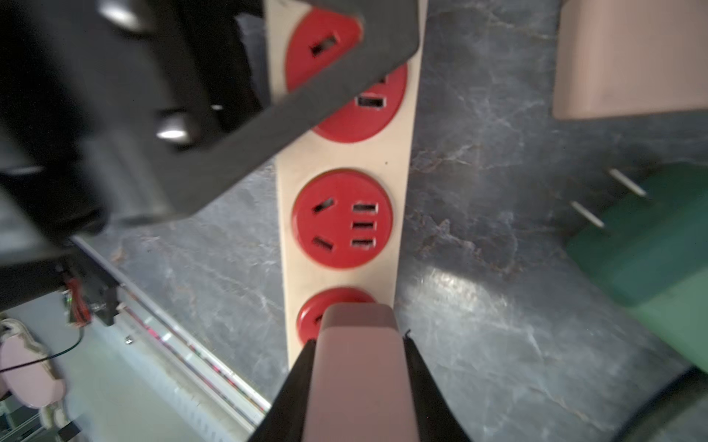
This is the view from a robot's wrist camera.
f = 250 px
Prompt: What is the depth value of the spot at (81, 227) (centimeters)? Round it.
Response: Roughly 6 cm.

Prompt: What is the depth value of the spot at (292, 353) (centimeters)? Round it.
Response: Roughly 11 cm.

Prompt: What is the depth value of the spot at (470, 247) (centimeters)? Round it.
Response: Roughly 12 cm.

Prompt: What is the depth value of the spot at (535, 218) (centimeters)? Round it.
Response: Roughly 10 cm.

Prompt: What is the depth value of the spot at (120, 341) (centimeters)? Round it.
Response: Roughly 30 cm.

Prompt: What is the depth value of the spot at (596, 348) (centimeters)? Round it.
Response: Roughly 11 cm.

